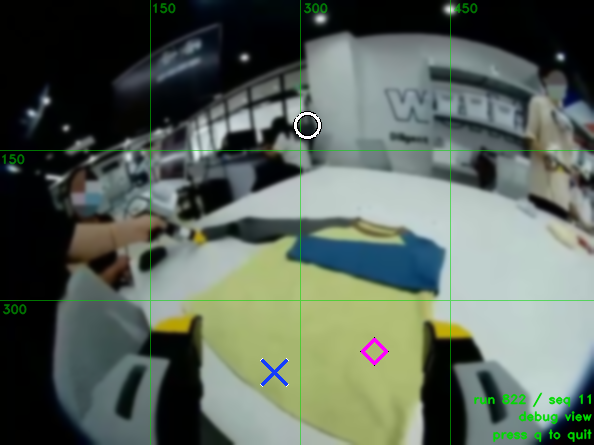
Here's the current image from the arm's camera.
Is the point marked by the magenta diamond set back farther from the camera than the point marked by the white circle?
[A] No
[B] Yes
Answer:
[A]
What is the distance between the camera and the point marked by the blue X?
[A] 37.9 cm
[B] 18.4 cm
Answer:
[B]
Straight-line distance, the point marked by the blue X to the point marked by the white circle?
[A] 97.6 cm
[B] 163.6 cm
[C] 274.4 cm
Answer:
[C]
